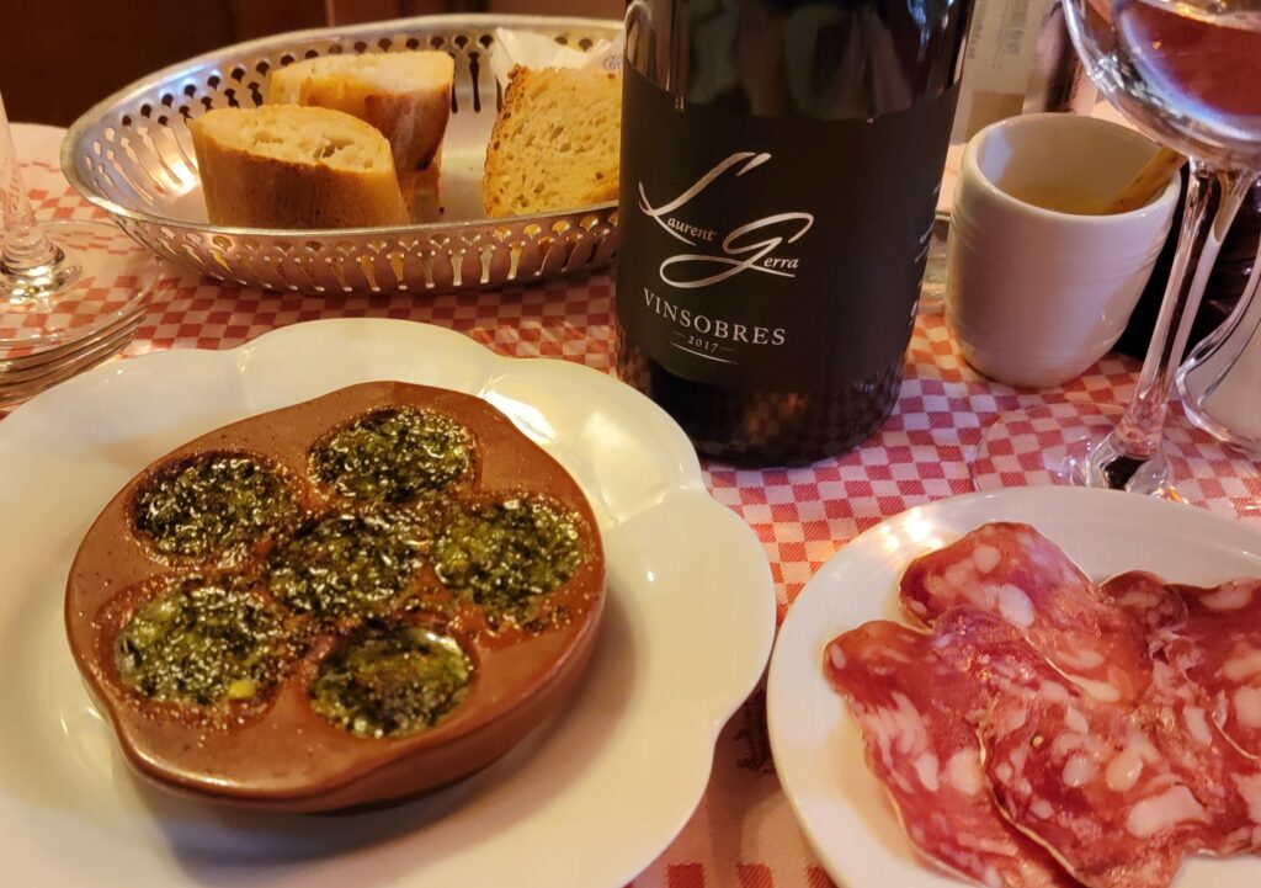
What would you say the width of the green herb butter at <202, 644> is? 4.1 centimetres.
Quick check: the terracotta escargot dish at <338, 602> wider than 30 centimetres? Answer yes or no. No.
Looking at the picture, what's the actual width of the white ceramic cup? 6.4 centimetres.
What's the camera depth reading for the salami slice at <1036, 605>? 44.1 centimetres.
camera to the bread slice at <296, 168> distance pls 57.5 centimetres.
